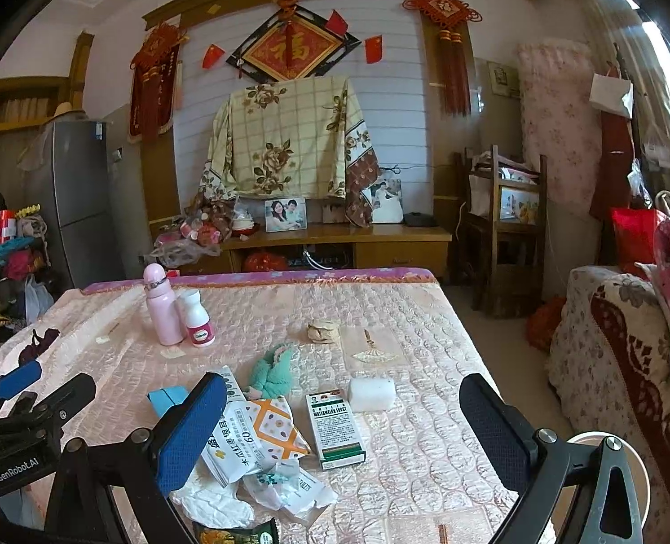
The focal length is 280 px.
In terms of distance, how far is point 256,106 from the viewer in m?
1.41

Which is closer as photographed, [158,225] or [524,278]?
[524,278]

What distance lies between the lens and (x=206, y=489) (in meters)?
0.18

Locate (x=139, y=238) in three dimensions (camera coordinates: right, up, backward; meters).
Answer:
(-1.567, 0.308, -1.818)

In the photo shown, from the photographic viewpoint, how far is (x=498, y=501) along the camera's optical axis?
6.74 inches

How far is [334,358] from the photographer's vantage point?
1.437ft

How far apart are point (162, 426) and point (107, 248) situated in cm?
216.7

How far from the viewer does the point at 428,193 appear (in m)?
1.67

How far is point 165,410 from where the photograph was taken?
275mm

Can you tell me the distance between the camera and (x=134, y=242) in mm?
1828

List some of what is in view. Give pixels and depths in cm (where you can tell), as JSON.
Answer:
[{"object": "white bin", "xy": [636, 458]}, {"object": "orange-patterned wipes pack", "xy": [261, 431], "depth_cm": 25.0}, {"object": "green-white box", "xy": [337, 428], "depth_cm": 27.3}, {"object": "patterned sofa", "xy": [628, 352]}]

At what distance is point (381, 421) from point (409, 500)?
0.12 metres

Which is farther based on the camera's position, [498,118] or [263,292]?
[498,118]

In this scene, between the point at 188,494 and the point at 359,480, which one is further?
the point at 359,480

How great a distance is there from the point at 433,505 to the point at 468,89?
1.99 metres

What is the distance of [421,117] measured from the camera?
4.947ft

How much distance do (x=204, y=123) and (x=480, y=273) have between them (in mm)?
1963

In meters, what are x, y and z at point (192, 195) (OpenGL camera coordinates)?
(-0.980, 0.553, -1.695)
